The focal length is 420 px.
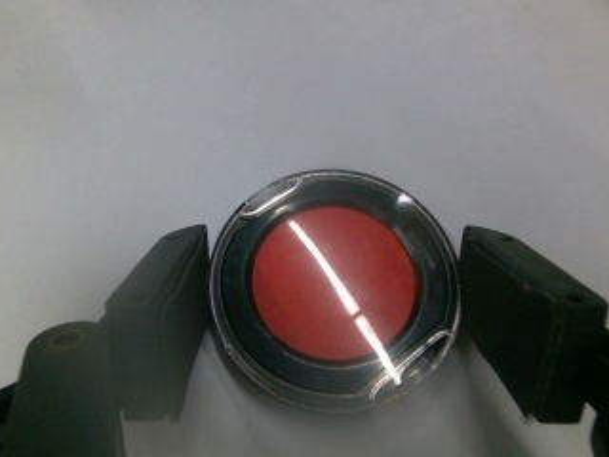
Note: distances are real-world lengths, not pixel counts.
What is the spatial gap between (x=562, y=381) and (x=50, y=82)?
17.4cm

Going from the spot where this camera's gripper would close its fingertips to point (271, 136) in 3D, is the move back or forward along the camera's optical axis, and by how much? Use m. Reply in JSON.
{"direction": "forward", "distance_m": 0.022}

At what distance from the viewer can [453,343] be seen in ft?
0.29

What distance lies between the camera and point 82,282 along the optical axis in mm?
110

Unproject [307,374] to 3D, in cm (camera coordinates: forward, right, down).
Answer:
(8.2, 0.1, 2.9)

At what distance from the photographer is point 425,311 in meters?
0.09

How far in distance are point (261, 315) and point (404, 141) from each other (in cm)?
7.7

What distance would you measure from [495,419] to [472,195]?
61mm

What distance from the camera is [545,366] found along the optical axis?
0.07 metres

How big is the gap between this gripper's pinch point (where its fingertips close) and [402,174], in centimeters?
3.6

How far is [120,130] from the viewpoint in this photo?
0.446 ft

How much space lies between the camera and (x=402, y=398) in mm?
84

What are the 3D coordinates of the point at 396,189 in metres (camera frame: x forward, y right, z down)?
(0.094, 0.021, -0.009)

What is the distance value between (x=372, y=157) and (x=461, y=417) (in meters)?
0.08

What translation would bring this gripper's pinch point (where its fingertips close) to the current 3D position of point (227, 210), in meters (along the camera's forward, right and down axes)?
(0.008, -0.029, -0.012)

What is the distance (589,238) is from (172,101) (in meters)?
0.14

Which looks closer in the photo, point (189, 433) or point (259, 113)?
point (189, 433)

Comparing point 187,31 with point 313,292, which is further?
point 187,31

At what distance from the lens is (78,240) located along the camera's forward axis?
0.12 meters

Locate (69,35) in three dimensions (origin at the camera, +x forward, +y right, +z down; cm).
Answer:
(16.0, -9.3, -7.6)

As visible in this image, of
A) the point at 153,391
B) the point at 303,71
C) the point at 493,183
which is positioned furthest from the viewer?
the point at 303,71

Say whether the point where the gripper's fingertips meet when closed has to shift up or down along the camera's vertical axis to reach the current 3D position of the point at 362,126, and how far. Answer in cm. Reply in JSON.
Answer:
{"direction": "up", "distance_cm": 4.0}

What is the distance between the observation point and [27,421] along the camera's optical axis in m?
0.05

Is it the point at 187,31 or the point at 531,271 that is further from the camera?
the point at 187,31

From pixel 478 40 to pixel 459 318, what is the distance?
119 millimetres

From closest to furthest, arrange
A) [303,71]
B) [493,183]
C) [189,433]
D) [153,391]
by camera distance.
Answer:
[153,391]
[189,433]
[493,183]
[303,71]

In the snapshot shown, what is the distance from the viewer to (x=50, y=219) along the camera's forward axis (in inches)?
4.70
